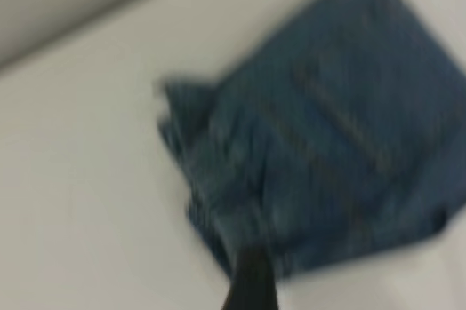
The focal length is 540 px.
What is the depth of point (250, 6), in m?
0.516
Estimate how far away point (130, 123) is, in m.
0.522
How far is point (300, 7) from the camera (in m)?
0.506
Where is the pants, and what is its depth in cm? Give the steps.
Location: (325, 144)
Opposite edges: (192, 223), (455, 66)
Size in pixels = sqrt((455 - 192)^2 + (223 - 66)^2) = 306 px
Real size: about 25.8 cm
Distance from the camera = focal length * real size / size in pixels = 540 * 25.8 / 306 = 45.5 cm
